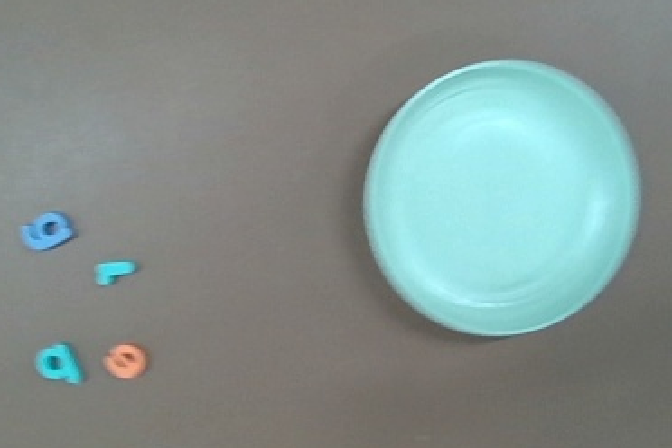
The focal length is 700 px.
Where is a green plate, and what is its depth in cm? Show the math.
Location: (503, 170)
Endpoints: (365, 197), (638, 197)
Span in pixels = 638 - 365 = 273 px
Actual span ~ 20.2 cm
Distance from the camera = focal length * actual span / span in pixels = 700 * 20.2 / 273 = 51.8 cm
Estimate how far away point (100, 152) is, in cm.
52.0
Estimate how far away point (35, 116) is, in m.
0.516
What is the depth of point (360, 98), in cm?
52.4
